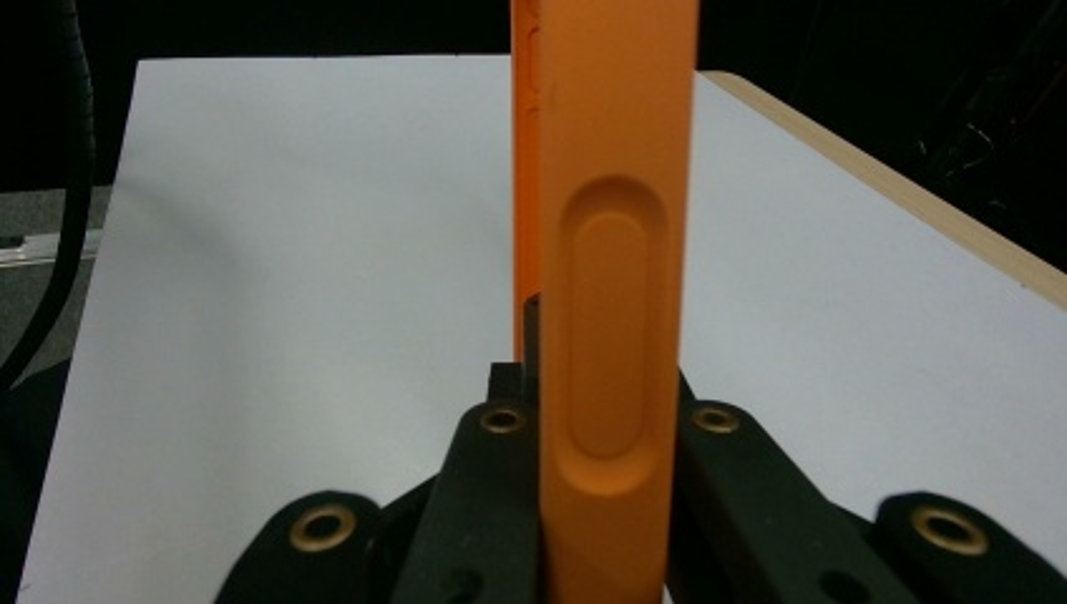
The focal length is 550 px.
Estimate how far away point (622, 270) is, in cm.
4.9
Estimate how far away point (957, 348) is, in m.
0.28
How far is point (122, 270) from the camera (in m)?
0.25
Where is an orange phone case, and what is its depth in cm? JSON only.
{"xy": [617, 44], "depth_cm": 4.4}
